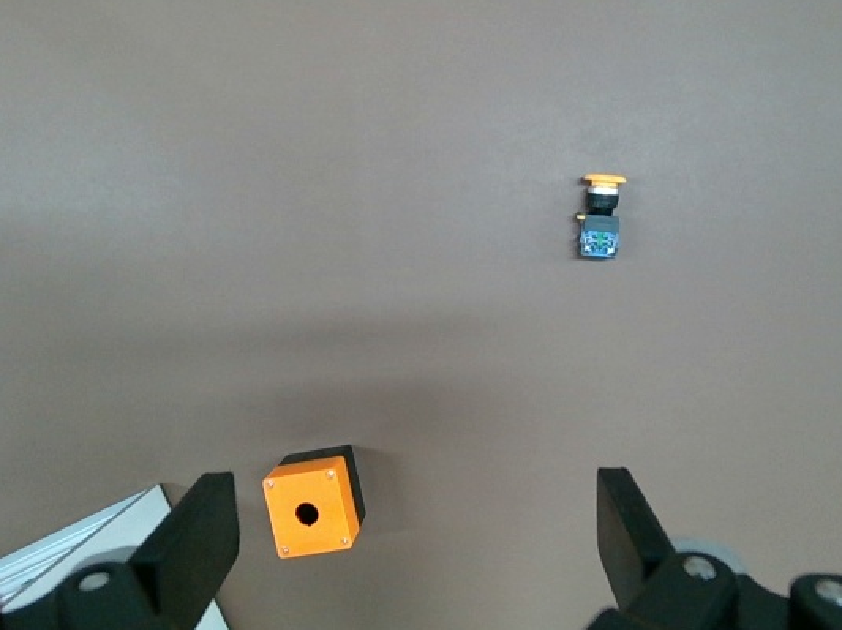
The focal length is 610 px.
**Please report the distance between the lens and the orange box at (311, 491).**
560 millimetres

**Please work out how wide the orange box at (311, 491) is.**
86 millimetres

